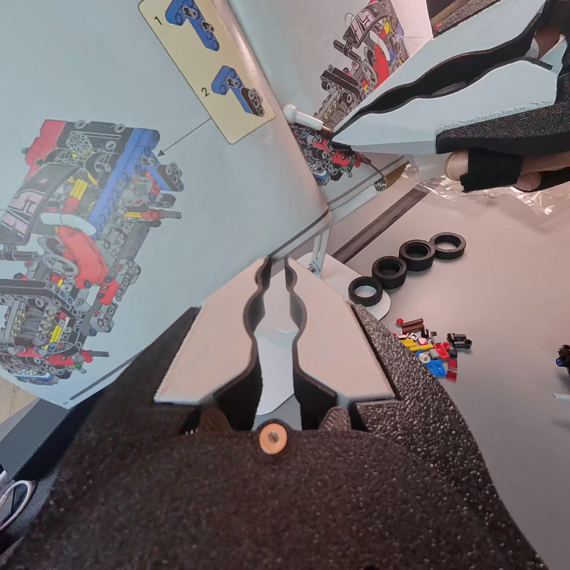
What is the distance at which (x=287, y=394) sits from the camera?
0.27 meters

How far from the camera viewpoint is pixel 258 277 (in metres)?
0.12

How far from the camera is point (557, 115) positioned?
0.10 meters

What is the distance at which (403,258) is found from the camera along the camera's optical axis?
12.81 inches

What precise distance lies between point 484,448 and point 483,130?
23.6cm

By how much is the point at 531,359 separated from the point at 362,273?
0.20 meters

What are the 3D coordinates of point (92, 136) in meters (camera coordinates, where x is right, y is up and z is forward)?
(-0.090, 0.069, 0.111)

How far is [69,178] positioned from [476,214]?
47.2cm

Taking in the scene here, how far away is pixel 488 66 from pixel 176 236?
180 mm

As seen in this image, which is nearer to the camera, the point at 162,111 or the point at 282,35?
the point at 162,111

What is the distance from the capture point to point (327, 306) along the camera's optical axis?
0.10 meters

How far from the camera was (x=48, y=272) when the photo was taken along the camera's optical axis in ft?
0.41

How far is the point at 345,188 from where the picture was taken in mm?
182

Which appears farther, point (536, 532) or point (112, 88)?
point (536, 532)

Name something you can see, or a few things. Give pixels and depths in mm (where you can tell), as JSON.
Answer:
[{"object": "clear plastic bag", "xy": [492, 194]}, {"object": "open instruction booklet", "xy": [154, 92], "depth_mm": 115}]

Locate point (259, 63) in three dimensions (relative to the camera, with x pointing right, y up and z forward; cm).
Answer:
(-1.6, 13.8, 14.9)

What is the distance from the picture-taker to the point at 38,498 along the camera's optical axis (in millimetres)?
267

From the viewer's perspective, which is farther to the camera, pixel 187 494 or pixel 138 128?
pixel 138 128
